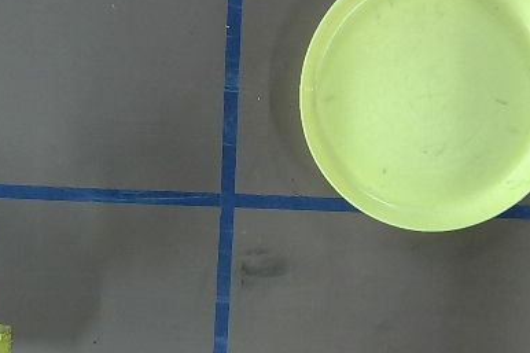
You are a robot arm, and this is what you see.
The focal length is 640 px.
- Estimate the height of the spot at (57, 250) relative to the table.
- 0.000 meters
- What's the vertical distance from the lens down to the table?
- 0.450 meters
